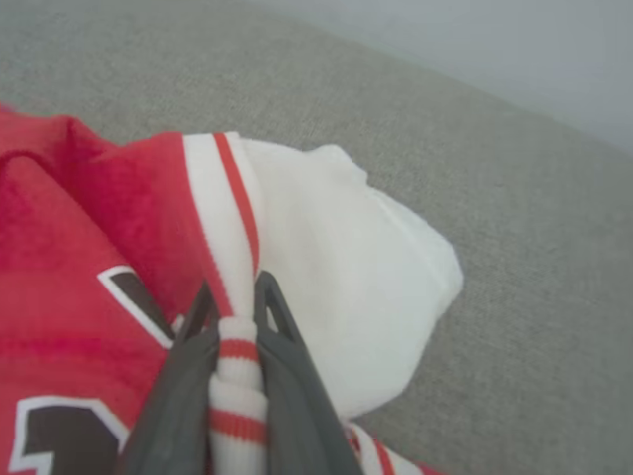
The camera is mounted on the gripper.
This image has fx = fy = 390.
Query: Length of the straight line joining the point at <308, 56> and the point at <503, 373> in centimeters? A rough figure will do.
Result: 15
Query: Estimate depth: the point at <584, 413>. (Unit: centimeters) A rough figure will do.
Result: 12
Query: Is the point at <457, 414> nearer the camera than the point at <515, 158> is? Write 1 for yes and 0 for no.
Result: 1
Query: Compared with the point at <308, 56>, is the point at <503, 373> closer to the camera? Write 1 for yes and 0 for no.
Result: 1
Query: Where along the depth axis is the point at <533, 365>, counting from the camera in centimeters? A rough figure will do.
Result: 13
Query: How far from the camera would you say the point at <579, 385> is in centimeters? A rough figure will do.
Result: 13
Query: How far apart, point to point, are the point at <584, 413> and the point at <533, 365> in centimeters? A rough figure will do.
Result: 2
